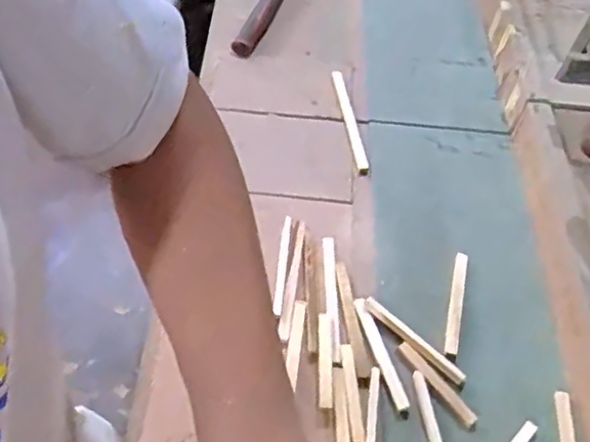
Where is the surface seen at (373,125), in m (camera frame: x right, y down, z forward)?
(0.116, -0.142, 0.912)

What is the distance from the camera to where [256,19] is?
1008 millimetres

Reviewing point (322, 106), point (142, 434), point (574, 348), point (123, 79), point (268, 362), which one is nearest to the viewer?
point (123, 79)

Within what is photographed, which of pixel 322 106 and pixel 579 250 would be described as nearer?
pixel 579 250

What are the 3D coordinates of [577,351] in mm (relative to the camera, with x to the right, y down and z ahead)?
(310, 143, 675)

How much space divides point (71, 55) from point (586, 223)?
2.069 ft

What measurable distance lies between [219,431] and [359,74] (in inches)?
29.41

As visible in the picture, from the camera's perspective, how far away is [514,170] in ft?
2.744

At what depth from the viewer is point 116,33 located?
31.6 centimetres

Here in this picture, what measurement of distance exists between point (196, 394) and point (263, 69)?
0.724 meters

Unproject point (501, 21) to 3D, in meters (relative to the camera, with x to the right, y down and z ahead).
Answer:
(0.348, -0.336, 1.037)

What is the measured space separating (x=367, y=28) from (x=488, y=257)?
575 millimetres

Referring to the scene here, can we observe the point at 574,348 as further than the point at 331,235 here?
No

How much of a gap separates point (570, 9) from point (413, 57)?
393 millimetres

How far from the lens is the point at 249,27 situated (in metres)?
0.996

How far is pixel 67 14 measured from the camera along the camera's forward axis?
0.949ft

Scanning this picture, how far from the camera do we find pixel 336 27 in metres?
1.038

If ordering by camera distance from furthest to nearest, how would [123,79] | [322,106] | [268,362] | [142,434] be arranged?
[322,106] → [142,434] → [268,362] → [123,79]

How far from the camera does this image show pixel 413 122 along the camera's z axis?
92.0 cm

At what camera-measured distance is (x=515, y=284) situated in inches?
28.80

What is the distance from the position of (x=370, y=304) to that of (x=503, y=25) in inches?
23.65

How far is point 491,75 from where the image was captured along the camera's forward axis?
989 mm

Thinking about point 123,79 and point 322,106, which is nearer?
point 123,79
